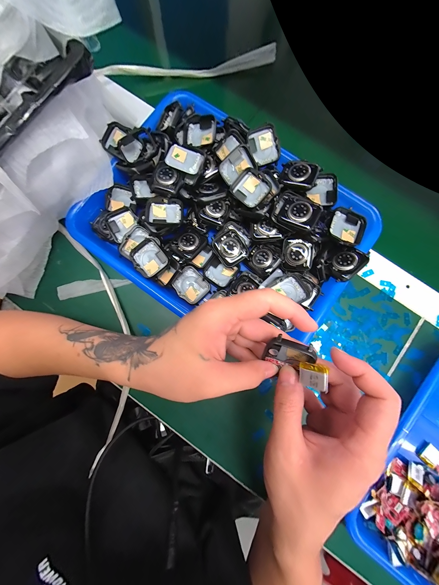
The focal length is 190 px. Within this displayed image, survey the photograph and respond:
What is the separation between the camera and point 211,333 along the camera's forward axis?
137 mm

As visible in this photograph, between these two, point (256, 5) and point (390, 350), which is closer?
point (390, 350)

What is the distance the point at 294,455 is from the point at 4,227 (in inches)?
12.98

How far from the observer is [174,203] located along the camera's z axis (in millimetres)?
242

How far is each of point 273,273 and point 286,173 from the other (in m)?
0.124

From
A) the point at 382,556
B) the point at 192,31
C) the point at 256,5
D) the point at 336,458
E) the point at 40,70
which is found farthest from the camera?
the point at 256,5

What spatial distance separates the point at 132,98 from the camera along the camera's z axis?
0.332 m

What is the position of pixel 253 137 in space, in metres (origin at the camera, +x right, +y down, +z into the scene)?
(0.043, -0.193, 0.244)

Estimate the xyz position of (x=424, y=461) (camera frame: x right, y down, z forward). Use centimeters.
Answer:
(23.9, 19.6, 21.7)

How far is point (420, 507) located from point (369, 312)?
208 mm

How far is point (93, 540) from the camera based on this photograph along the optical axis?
0.188m

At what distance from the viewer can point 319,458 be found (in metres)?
0.128

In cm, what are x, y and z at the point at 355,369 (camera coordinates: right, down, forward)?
(9.9, 5.7, 13.8)

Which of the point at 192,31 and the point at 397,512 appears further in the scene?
the point at 192,31

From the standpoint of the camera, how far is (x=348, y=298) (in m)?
0.253

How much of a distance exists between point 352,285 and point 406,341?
9.7cm

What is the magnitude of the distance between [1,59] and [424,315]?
19.07 inches

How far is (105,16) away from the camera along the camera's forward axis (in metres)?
0.142

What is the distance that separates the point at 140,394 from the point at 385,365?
31.6cm

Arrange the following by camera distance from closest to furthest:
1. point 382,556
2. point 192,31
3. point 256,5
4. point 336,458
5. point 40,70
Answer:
point 336,458 → point 40,70 → point 382,556 → point 192,31 → point 256,5

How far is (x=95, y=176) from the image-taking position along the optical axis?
25.9 centimetres

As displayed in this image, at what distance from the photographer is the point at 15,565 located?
0.149 metres

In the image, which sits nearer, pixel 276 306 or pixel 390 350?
pixel 276 306
